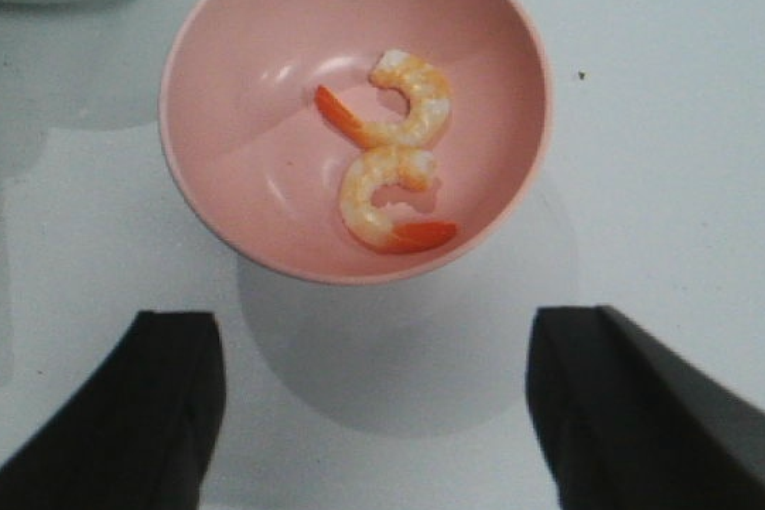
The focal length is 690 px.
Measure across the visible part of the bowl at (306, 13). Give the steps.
Physical span ~ 13.2 cm
Edges: (160, 105), (550, 105)
Span in the image = 550 - 160 = 390 px
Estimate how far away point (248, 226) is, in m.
0.244
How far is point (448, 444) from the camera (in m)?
0.256
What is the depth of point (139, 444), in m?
0.081
